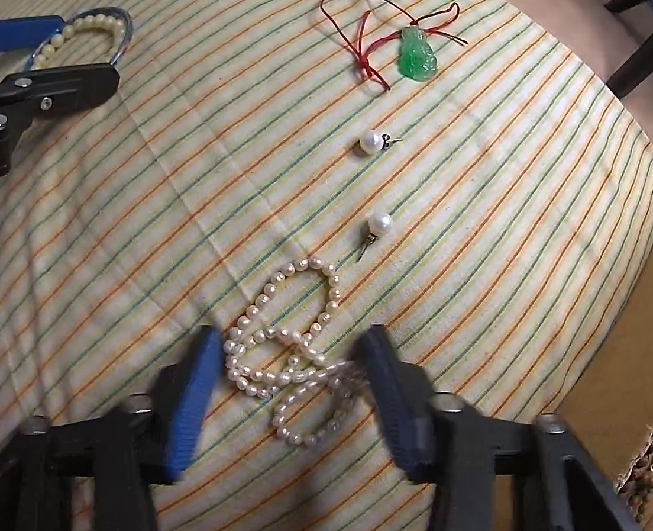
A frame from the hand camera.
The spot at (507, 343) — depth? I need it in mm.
Approx. 124 millimetres
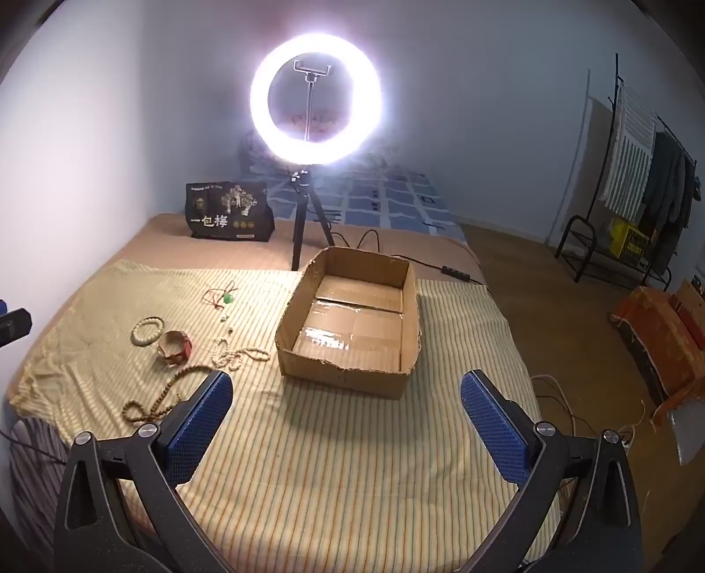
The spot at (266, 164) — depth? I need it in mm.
Approx. 1192 millimetres
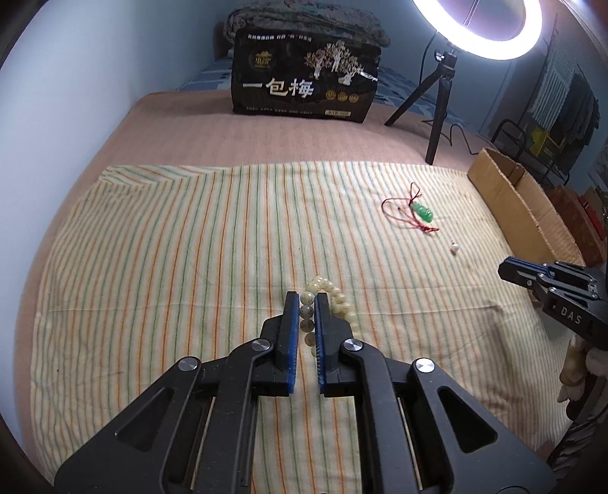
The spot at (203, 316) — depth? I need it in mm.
Approx. 143 millimetres
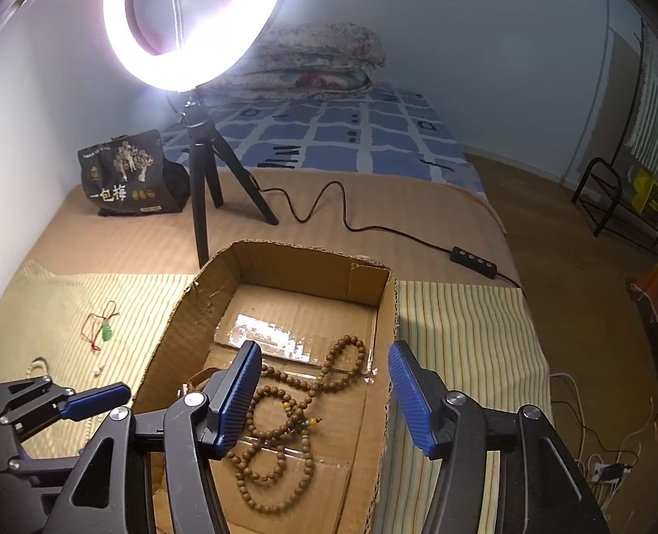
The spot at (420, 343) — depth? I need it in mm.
Approx. 251 millimetres
